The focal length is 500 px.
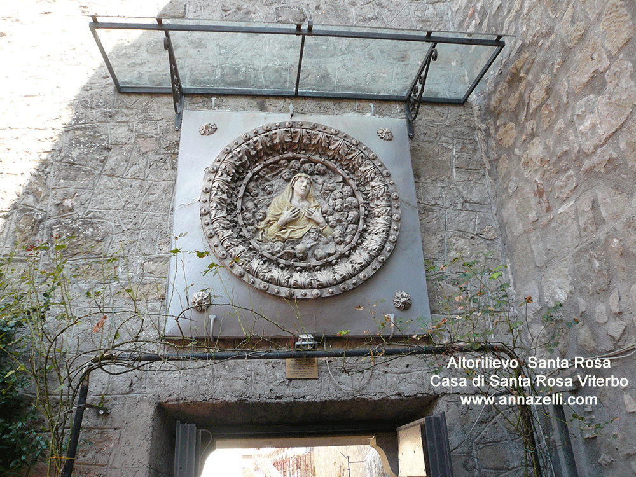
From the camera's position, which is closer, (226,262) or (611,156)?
(611,156)

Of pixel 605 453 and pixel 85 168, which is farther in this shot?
pixel 85 168

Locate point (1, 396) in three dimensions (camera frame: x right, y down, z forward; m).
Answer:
(-1.40, 0.70, 2.23)

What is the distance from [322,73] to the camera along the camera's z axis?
334 cm

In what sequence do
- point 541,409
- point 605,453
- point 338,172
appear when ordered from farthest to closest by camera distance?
point 338,172, point 541,409, point 605,453

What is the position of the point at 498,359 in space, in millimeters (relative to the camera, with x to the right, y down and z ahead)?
(878, 585, 2434)

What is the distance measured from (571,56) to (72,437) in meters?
2.97

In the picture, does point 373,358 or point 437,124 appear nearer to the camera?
point 373,358

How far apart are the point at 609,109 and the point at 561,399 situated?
54.9 inches

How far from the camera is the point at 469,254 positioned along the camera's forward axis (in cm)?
308

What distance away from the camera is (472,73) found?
131 inches

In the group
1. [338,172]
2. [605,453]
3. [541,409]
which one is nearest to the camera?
[605,453]

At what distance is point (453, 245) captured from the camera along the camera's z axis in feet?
10.1

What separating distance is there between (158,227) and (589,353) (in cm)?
236

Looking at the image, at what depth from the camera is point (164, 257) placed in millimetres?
2861

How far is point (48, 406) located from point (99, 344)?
477 mm

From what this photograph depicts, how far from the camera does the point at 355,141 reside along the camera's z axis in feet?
10.5

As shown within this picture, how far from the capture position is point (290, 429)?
282cm

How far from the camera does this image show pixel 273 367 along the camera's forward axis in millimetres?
2611

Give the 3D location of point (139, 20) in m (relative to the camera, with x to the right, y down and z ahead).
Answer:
(-1.17, -1.43, 3.29)

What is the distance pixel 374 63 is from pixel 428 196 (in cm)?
94

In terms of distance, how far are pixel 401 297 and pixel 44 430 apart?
73.2 inches

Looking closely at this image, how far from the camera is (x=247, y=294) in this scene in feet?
8.98
